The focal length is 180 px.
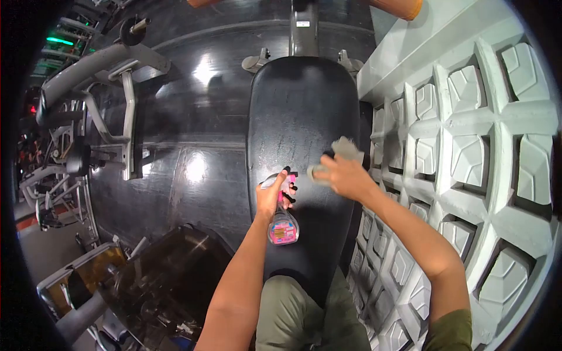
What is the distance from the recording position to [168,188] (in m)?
1.04

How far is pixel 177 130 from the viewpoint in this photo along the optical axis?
0.99 m

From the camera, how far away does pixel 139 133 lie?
992mm

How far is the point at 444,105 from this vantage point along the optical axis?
13.05 inches

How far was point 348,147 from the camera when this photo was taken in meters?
0.43

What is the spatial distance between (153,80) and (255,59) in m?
0.85

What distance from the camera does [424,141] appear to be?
18.04 inches

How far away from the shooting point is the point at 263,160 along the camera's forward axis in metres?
0.47

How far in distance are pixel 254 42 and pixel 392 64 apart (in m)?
0.87

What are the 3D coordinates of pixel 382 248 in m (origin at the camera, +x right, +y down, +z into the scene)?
(0.427, 0.326, 0.703)

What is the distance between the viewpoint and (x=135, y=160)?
1.02 meters

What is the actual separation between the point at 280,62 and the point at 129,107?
128.3cm

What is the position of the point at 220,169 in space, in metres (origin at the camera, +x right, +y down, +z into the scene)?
(-0.406, -0.043, 1.010)

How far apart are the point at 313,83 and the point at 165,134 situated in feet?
3.54

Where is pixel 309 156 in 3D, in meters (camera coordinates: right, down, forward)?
(0.052, -0.052, 0.456)

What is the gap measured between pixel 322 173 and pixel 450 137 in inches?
14.84

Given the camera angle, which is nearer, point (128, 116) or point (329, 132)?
point (329, 132)

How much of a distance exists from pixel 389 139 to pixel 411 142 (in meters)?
0.18

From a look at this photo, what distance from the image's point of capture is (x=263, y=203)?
0.41 m
